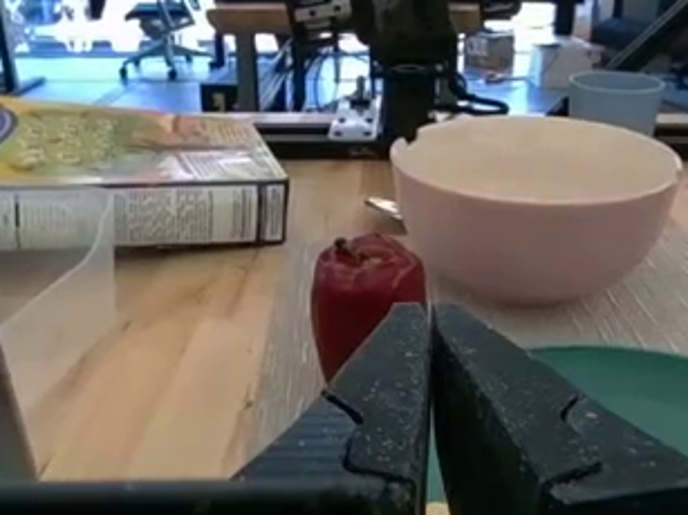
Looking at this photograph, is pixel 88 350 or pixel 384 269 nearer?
pixel 384 269

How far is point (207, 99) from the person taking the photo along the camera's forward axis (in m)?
2.68

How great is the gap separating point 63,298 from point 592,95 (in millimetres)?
437

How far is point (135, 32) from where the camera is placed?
175.17 inches

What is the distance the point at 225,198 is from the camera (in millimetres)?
533

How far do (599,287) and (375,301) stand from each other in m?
0.16

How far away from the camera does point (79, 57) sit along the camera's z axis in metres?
4.49

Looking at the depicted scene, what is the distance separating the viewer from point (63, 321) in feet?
1.30

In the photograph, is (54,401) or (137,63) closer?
(54,401)

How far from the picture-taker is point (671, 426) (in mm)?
327

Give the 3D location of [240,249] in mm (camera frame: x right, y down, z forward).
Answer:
(-78, -7, 557)

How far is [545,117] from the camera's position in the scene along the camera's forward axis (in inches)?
21.15

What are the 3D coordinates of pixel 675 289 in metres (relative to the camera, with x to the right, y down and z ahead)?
(0.223, 0.022, 0.484)

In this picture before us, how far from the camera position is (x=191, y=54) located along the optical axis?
4.44m

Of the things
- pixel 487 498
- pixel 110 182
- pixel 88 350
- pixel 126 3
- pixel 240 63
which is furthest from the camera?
pixel 126 3

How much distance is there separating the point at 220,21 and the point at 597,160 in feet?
5.26

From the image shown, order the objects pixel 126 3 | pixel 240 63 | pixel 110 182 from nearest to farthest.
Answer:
pixel 110 182, pixel 240 63, pixel 126 3

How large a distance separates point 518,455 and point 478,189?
0.49m

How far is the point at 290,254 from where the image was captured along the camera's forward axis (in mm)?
548

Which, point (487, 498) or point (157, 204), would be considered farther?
point (157, 204)

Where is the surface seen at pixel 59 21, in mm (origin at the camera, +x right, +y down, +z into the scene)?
(-1751, -1457, 4404)

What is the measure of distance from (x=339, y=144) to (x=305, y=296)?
294 millimetres

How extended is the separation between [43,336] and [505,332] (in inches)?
10.22
